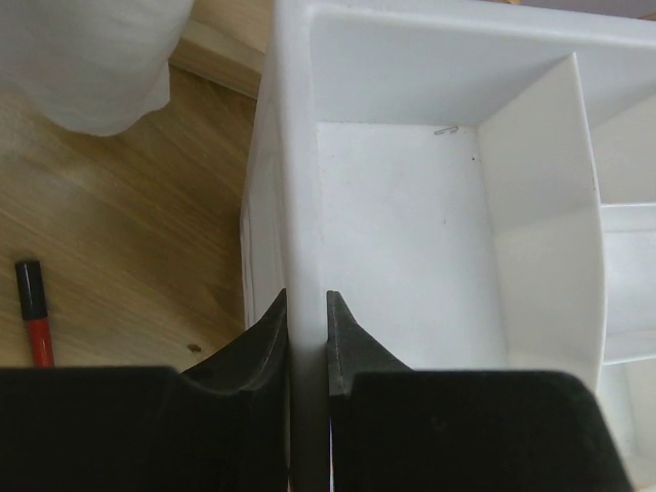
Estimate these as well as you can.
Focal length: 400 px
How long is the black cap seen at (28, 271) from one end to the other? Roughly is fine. It measures roughly 4 cm.
